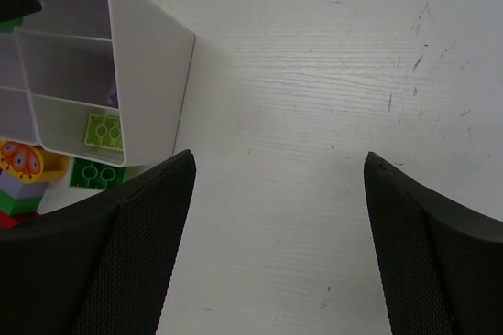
(1) If you rotated the image a half turn, which side of the green lego at [103, 134] would the purple brick at [11, 186] be on, right or left?
Solution: right
(2) Which way should a virtual pan shift the view, right or left, so that the green brick at [11, 206] drifts toward the centre?
Solution: left
(3) Would a gripper starting at the right edge of the image have more or less risk of hitting the purple brick at [11, 186] than one at the left edge?
Solution: less
(4) If this photo were rotated 90 degrees counterclockwise, would the green lego at [103, 134] be above or below the green brick at [11, 206]?
Solution: above
